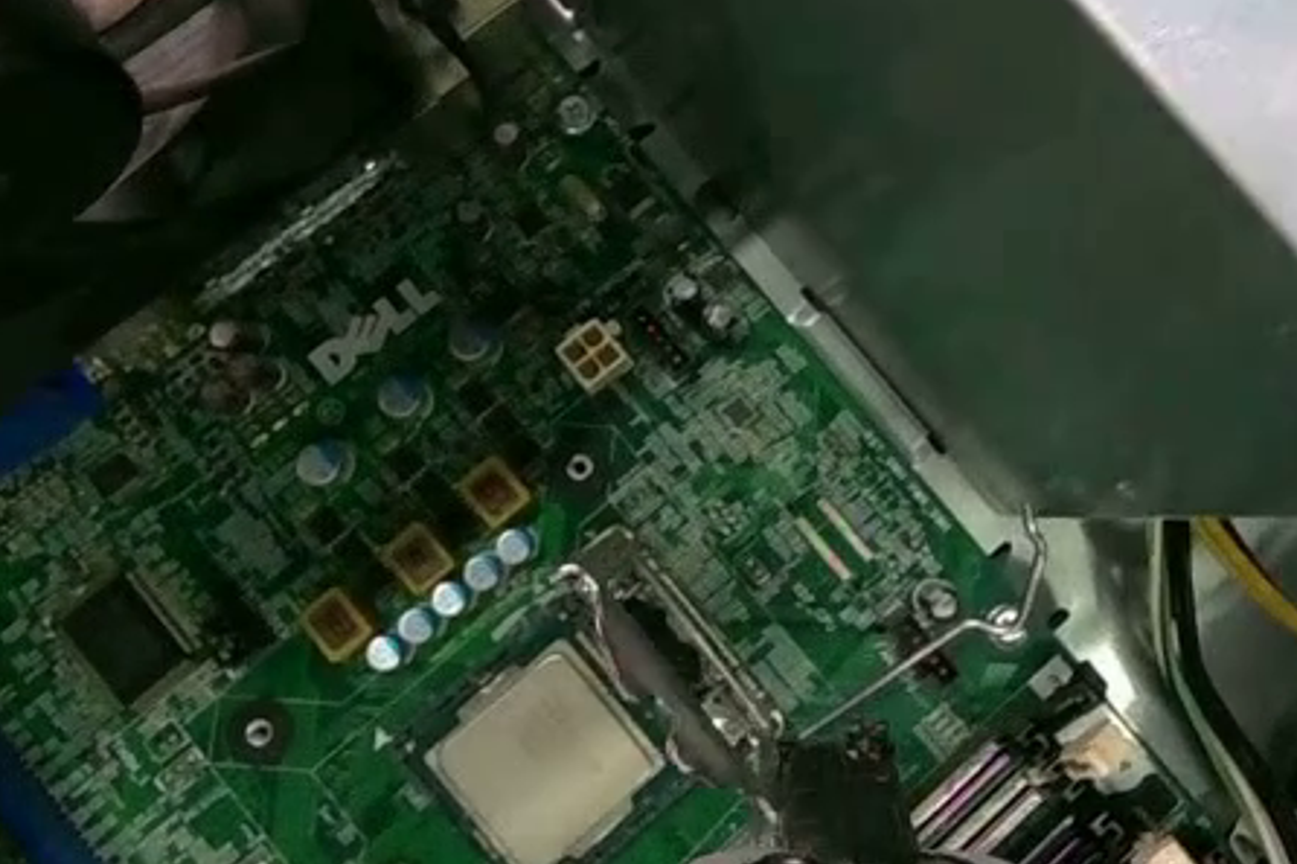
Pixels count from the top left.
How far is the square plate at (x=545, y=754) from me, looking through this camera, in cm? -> approx. 20.7 cm
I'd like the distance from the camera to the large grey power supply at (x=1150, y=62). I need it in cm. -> approx. 9.2 cm
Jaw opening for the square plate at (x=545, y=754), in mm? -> approx. 33 mm
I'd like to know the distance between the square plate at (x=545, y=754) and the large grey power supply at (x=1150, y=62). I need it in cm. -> approx. 16.7 cm
